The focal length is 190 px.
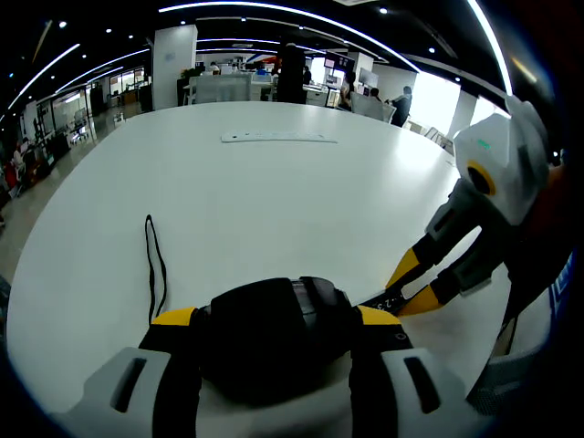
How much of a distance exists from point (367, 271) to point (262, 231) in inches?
4.82

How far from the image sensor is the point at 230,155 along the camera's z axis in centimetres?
33.4

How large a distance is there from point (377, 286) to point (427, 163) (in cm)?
68.7

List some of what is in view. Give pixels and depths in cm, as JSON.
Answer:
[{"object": "black tape measure", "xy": [275, 338], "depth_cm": 6.7}]

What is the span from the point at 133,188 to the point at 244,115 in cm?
47.9

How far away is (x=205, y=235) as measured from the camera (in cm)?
19.3

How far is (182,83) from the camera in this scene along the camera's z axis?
10.425 feet

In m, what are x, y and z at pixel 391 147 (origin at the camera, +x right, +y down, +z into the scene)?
(0.387, -0.272, 0.582)

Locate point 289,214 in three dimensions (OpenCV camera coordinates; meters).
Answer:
(0.007, -0.009, 0.235)

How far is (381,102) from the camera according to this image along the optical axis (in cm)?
130.9

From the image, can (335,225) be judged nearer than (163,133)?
Yes

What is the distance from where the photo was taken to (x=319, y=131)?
0.527 meters

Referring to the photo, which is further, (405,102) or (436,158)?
(405,102)

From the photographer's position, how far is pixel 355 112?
4.032ft

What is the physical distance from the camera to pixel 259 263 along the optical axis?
0.180 meters

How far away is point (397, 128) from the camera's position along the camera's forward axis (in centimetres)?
107.2

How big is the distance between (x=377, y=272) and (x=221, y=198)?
0.209 meters
